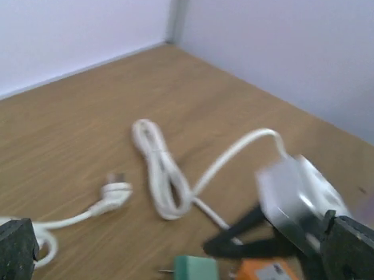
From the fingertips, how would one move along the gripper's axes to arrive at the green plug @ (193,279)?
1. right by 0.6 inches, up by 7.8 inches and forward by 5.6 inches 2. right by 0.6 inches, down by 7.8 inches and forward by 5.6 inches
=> 2. right by 0.6 inches, down by 7.8 inches and forward by 5.6 inches
